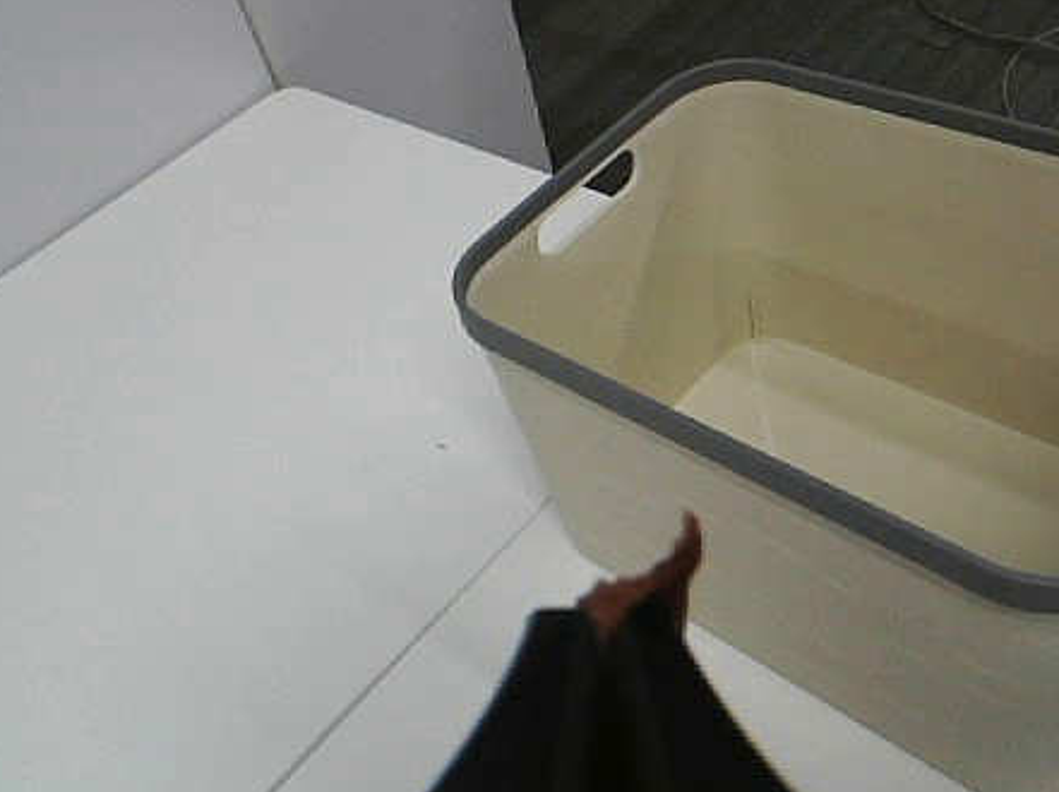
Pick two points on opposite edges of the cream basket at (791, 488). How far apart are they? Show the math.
Real span ≈ 30.8 cm
Edges: (704, 625), (1002, 121)
Apparent span = √((1002 - 704)² + (625 - 121)²) = 586 px
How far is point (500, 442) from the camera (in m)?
0.81
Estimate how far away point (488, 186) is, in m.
1.03
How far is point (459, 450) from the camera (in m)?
0.81
